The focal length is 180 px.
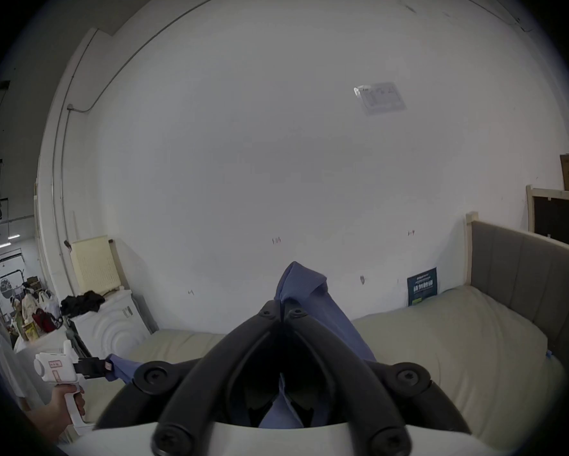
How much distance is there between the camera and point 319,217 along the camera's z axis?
779mm

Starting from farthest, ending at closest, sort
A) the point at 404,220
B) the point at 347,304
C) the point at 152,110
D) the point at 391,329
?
the point at 152,110
the point at 347,304
the point at 404,220
the point at 391,329

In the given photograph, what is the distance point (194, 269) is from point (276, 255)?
0.515 m

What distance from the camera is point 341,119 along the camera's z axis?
0.695 m

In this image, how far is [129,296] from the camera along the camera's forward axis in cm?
100.8

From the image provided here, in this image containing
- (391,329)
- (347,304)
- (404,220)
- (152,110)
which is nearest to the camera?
(391,329)

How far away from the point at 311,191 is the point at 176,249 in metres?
0.840

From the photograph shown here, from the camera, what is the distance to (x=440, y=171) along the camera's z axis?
0.621m

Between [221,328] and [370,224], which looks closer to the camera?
[370,224]

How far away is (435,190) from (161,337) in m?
1.813

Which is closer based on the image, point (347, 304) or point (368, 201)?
point (368, 201)

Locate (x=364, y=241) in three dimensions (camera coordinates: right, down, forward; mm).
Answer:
(351, 58, 754)

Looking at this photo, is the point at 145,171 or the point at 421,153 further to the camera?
the point at 145,171

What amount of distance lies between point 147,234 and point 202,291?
0.561m

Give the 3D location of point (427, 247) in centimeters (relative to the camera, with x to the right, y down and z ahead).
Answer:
(67.4, 9.4, 69.0)

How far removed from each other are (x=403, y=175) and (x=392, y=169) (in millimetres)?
62

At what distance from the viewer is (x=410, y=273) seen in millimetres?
724

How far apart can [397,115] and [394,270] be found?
71.6 centimetres

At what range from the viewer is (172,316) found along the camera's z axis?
109.2cm

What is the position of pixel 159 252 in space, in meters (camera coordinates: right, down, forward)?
(-0.821, 0.165, 1.017)

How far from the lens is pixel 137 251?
108.3cm

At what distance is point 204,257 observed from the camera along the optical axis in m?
0.932

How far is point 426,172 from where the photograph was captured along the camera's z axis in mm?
643
